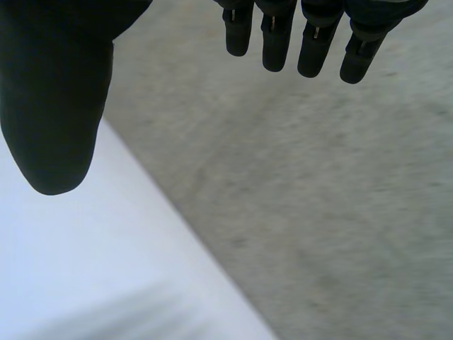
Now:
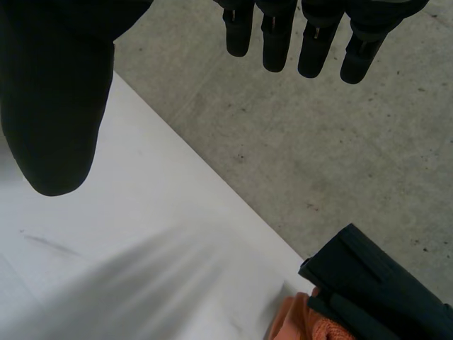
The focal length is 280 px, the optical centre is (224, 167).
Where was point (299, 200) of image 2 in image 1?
[302, 296]
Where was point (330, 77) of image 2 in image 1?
[337, 164]
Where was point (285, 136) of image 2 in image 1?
[289, 221]
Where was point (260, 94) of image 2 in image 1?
[263, 175]
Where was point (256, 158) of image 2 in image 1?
[256, 243]
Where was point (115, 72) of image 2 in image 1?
[122, 141]
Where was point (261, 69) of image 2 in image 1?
[267, 149]
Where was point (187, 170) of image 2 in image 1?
[178, 253]
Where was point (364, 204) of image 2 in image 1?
[378, 310]
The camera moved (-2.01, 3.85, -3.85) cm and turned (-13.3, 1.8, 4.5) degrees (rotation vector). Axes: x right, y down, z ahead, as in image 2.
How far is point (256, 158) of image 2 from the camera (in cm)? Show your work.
In image 1: (256, 243)
Lens distortion: small
With the camera's turn undone = (256, 243) rotated by (13.3, -1.8, -4.5) degrees = (249, 174)
Disparity in y = 174 - 158 = 16 px
Pixels from centre = 174 - 167 = 7 px
Depth = (focal length × move down - pixels from centre × move ahead) / disparity = (280 × 3.85 - 7 × (-3.85)) / 16 = (1078 - (-26.95)) / 16 = 1104.95 / 16 = 69.1 cm
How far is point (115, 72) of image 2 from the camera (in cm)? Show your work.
In image 1: (122, 141)
Lens distortion: small
With the camera's turn undone = (122, 141) rotated by (13.3, -1.8, -4.5) degrees = (102, 81)
Disparity in x = 102 - 115 = -13 px
Pixels from centre = 102 - 224 = -122 px
Depth = (focal length × move right - pixels from centre × move ahead) / disparity = (280 × (-2.01) - (-122) × (-3.85)) / (-13) = (-562.8 - 469.7) / (-13) = -1032.5 / (-13) = 79.4 cm
